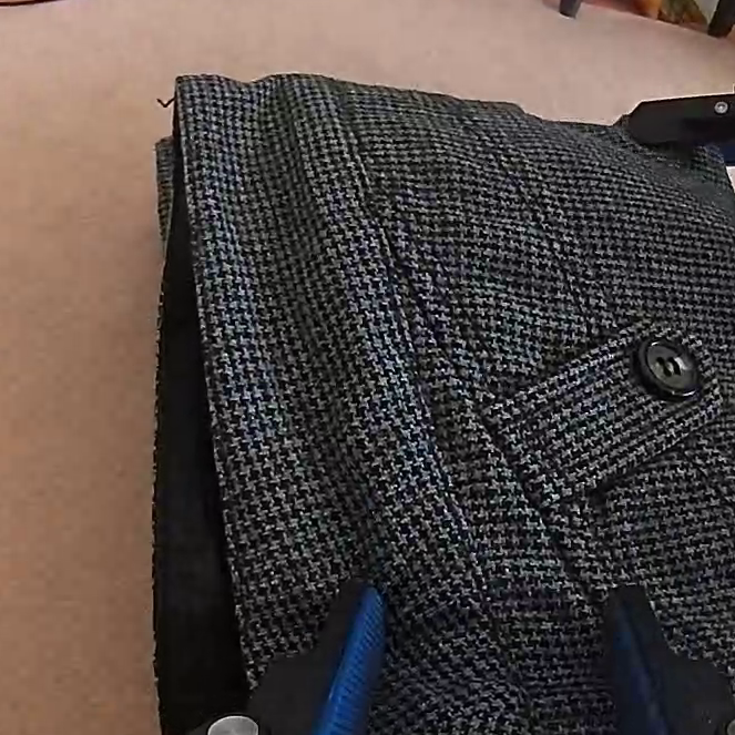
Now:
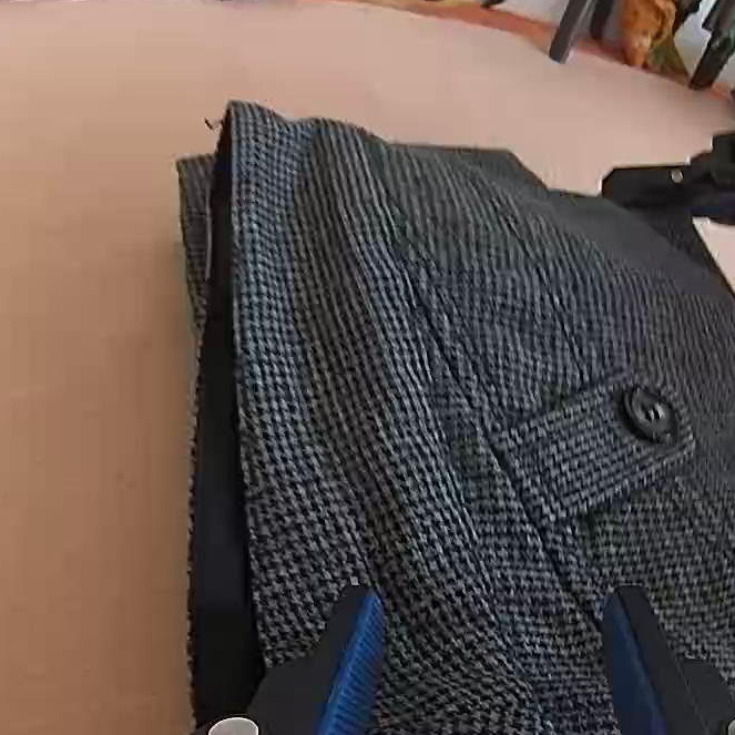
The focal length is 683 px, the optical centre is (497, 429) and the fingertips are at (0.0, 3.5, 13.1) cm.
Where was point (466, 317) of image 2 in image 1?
[451, 275]
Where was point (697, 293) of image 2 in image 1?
[729, 230]
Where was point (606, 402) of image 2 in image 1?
[618, 359]
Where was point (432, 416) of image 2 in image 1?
[414, 392]
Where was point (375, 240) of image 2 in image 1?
[346, 197]
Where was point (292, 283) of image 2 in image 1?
[260, 256]
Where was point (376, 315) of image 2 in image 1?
[348, 282]
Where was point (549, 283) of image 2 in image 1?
[549, 227]
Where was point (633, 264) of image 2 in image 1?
[652, 199]
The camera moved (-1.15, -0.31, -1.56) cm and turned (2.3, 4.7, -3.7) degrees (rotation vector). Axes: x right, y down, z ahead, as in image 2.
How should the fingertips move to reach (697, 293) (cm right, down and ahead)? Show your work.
In image 1: (729, 230)
Lens distortion: too large to triangulate
Depth: about 22.0 cm
Right of the camera: about 6.8 cm
Down from the camera: about -4.6 cm
Offset = (right, down, depth) - fingertips = (6.8, -4.6, 22.0) - (0.0, 3.5, 13.1) = (6.8, -8.1, 8.9) cm
Between the fingers? no
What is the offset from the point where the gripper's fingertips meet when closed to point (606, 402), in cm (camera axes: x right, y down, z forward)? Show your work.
In image 1: (618, 359)
Lens distortion: small
Corrected for the turn = (618, 359) rotated by (-2.3, -4.7, 3.7) degrees = (564, 393)
Shift in x = 564 - 606 = -42 px
Pixels from centre = 564 - 497 = 67 px
Depth = (focal length * move right - pixels from centre * move ahead) / shift = (683 * (-1.15) - 67 * (-1.56)) / (-42) = (-785.45 - (-104.52)) / (-42) = -680.93 / (-42) = 16.2 cm
Right of the camera = (x - centre x) * depth / focal length = (606 - 497) * 16.2 / 683 = 2.6 cm
Down from the camera = (y - centre y) * depth / focal length = (402 - 429) * 16.2 / 683 = -0.6 cm
Offset = (right, down, depth) - fingertips = (2.6, -0.6, 16.2) - (0.0, 3.5, 13.1) = (2.6, -4.1, 3.1) cm
Between the fingers? no
